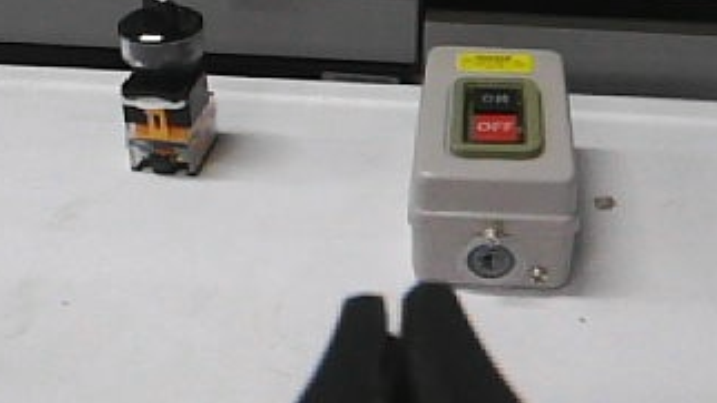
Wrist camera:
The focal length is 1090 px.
The grey switch box near 493,210 appears at a camera distance of 38.1 cm.
The segment joining the grey switch box near 493,210 and the button near 497,128 has a length of 3.3 cm.
The grey switch box near 493,210 is approximately 5.6 cm in width.
From where the picture was taken, the button near 497,128 is about 39.8 cm away.
